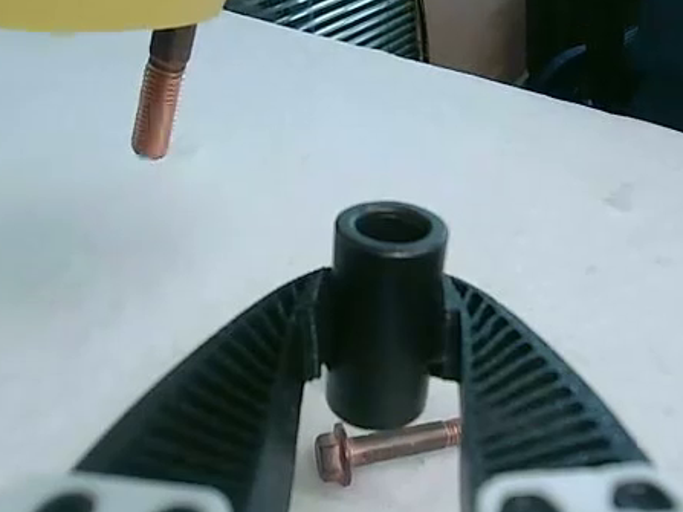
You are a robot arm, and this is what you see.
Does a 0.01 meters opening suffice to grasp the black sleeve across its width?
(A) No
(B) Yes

(A)

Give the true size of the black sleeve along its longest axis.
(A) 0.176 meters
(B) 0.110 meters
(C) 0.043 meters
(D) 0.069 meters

(C)

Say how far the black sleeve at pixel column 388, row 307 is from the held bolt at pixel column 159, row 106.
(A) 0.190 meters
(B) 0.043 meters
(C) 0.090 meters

(C)

